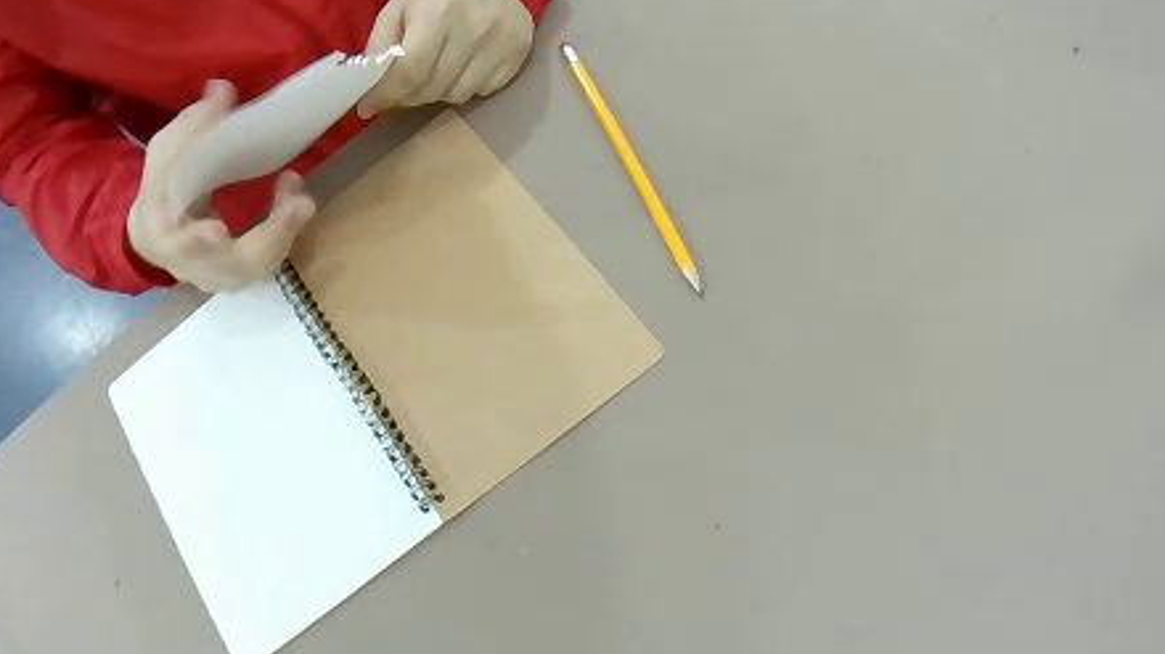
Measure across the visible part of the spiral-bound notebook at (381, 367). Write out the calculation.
True size ~ 27.6 cm
Endpoints: (170, 529), (559, 231)
Size in the image = sqrt((559 - 170)**2 + (529 - 231)**2) = 490 px
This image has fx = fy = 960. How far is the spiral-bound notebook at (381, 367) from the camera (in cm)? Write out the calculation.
Distance from the camera = focal length * true size / size in the image = 960 * 27.6 / 490 = 54.1 cm
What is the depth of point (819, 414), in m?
0.43
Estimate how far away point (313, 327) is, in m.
0.53
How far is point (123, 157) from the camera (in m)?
0.56
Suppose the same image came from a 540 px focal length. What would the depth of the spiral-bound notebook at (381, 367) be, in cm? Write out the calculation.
Distance from the camera = focal length * true size / size in the image = 540 * 27.6 / 490 = 30.4 cm
